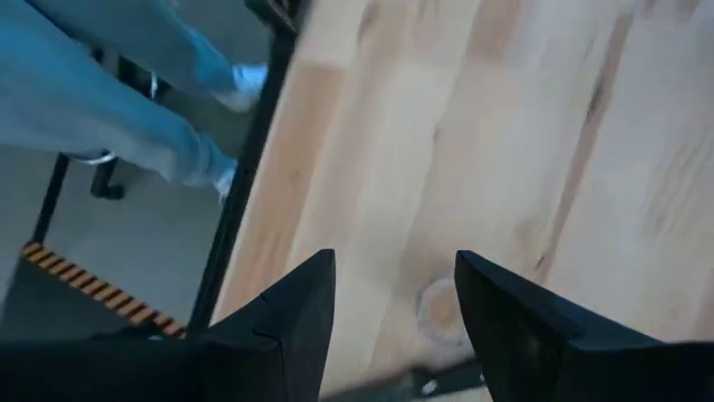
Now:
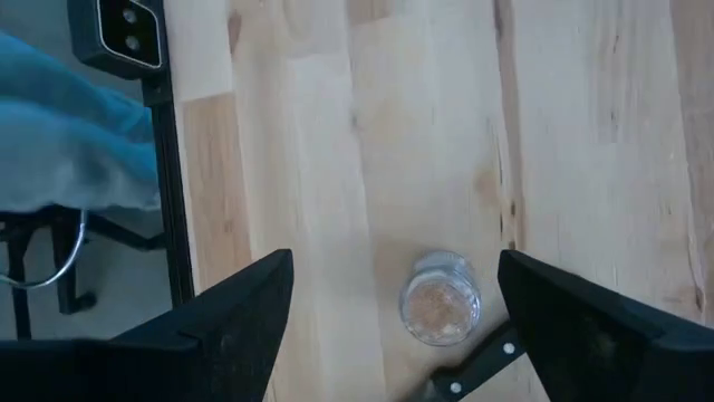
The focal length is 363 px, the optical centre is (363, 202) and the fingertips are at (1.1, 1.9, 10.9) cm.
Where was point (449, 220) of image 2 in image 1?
[482, 248]
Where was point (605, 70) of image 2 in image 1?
[668, 183]
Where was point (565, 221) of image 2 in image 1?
[580, 290]
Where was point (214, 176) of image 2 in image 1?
[300, 130]
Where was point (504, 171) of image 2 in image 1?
[545, 230]
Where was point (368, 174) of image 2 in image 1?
[430, 183]
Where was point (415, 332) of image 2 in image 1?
[422, 320]
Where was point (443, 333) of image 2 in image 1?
[445, 330]
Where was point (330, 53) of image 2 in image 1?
[440, 71]
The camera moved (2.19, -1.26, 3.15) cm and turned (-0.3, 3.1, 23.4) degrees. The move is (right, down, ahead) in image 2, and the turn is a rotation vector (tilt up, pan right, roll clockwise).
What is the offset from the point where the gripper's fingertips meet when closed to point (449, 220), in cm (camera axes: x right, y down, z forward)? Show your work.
In image 1: (482, 248)
Lens distortion: small
Without the rotation = (482, 248) rotated by (0.3, -3.1, -23.4) degrees = (469, 199)
Parallax in y = 199 - 220 = -21 px
Pixels from centre = 199 - 202 = -3 px
Depth = (focal length · move down - pixels from centre · move ahead) / parallax = (363 · (-1.26) - (-3) · 3.15) / (-21) = (-457.38 - (-9.45)) / (-21) = -447.93 / (-21) = 21.3 cm
Right of the camera = (x - centre x) · depth / focal length = (449 - 363) · 21.3 / 363 = 5.0 cm
Down from the camera = (y - centre y) · depth / focal length = (220 - 202) · 21.3 / 363 = 1.1 cm
From the fingertips = (right, down, depth) - fingertips = (5.0, 1.1, 21.3) - (1.1, 1.9, 10.9) = (3.9, -0.8, 10.4) cm
If I closed now, would that point be between the fingertips? no
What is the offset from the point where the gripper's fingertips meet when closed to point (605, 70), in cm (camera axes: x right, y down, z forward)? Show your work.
In image 1: (668, 183)
Lens distortion: small
Without the rotation = (668, 183) rotated by (0.3, -3.1, -23.4) degrees = (606, 71)
Parallax in x = 606 - 605 = 1 px, too small to triangulate
Estimated depth ≈ 19.9 cm
Right of the camera = (x - centre x) · depth / focal length = (605 - 363) · 19.9 / 363 = 13.3 cm
Down from the camera = (y - centre y) · depth / focal length = (70 - 202) · 19.9 / 363 = -7.2 cm
From the fingertips = (right, down, depth) - fingertips = (13.3, -7.2, 19.9) - (1.1, 1.9, 10.9) = (12.2, -9.1, 9.0) cm
If I closed now, would that point be between the fingertips? no
